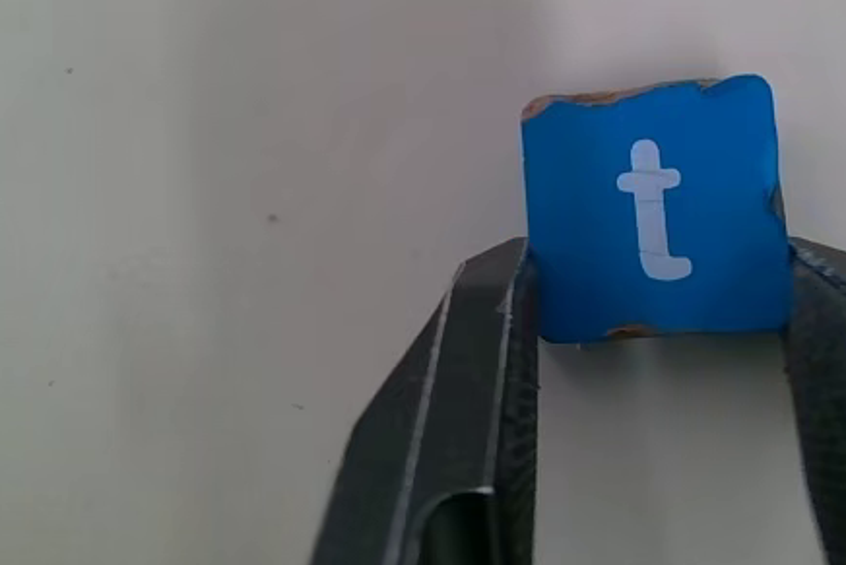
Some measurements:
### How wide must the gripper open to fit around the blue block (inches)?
1.2

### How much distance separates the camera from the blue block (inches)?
3.9

